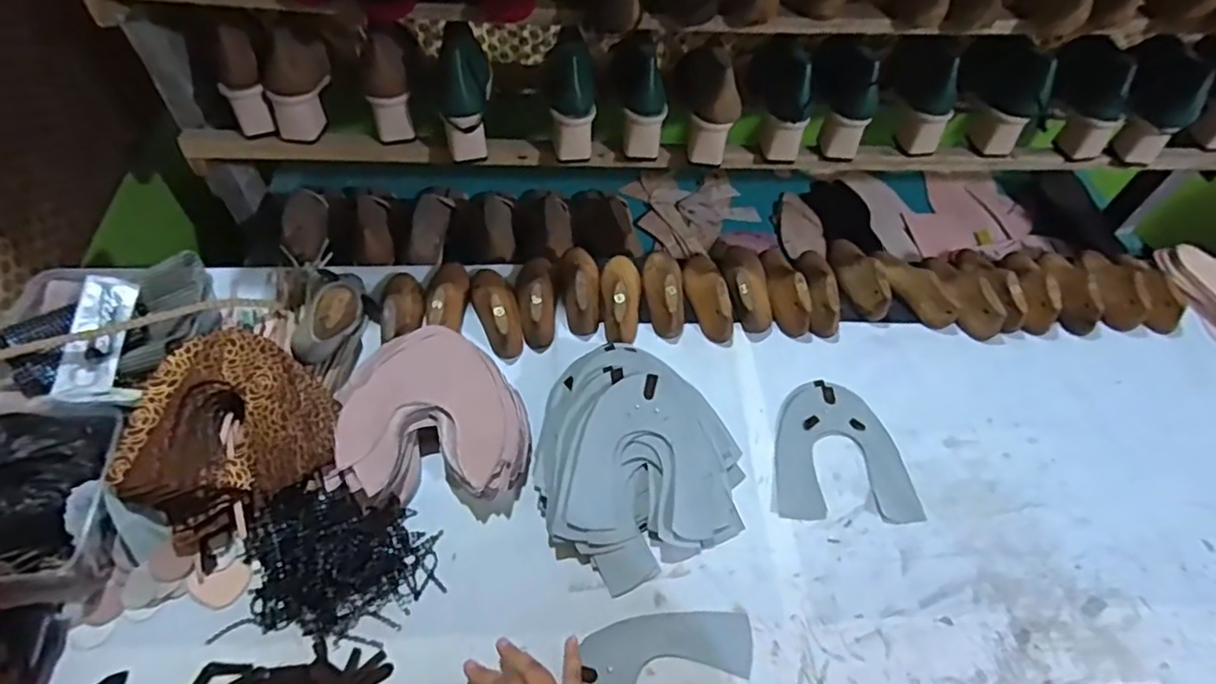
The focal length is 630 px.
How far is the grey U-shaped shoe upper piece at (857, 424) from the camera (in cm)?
71.5
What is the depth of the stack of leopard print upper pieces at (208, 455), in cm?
63.8
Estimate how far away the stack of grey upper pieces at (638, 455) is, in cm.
66.6
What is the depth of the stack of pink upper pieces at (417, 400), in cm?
67.9
